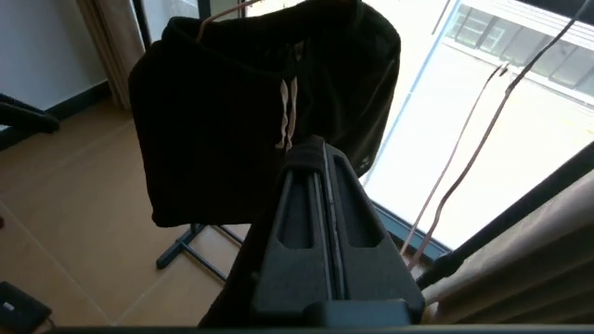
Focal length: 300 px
- Which is at less depth: point column 148, row 278 or point column 105, row 167?
- point column 148, row 278
- Looking at this photo, what's the depth of point column 104, row 280, in feet?
- about 3.9 feet
- What's the depth to point column 163, row 255, in feet?
- about 4.1 feet
- Estimate the real-world distance between point column 148, row 278 and point column 132, row 252. (Unit: feet)
- about 0.5 feet
- Please compare point column 139, row 236 and point column 87, row 131 and say which is nearer to the camera.
- point column 139, row 236
- Let me know the depth of point column 132, row 252. (Unit: feet)
- about 4.2 feet
